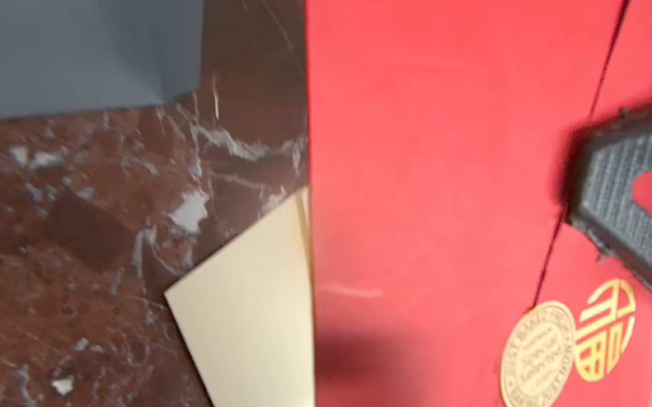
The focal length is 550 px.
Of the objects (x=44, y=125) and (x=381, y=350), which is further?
(x=44, y=125)

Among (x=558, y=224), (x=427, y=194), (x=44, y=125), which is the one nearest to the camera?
(x=427, y=194)

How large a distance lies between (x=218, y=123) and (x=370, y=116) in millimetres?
179

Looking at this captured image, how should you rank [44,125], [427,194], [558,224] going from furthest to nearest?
[44,125] → [558,224] → [427,194]

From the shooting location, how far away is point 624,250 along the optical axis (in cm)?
12.8

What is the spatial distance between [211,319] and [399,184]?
158mm

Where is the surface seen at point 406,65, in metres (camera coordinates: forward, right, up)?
(0.093, 0.014, 0.022)

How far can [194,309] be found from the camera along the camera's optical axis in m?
0.230

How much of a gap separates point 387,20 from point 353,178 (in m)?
0.025

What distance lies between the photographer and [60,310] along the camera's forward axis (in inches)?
7.54

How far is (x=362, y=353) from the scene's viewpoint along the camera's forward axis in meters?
0.104

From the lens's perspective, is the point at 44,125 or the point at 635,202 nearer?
the point at 635,202

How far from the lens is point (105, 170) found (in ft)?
0.694

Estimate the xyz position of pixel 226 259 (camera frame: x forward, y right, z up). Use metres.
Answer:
(0.248, -0.044, -0.022)

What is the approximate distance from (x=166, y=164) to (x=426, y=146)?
0.159 meters

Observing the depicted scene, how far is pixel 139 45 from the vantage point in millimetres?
230

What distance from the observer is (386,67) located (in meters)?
0.091

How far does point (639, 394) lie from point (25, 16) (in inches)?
8.90

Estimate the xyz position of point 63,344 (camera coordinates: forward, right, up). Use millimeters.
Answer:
(190, -87, -43)

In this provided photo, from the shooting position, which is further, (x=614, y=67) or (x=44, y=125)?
(x=44, y=125)

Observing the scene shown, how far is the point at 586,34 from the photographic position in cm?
11.2

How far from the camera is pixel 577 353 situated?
135mm

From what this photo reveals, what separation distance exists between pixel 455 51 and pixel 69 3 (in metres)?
0.172
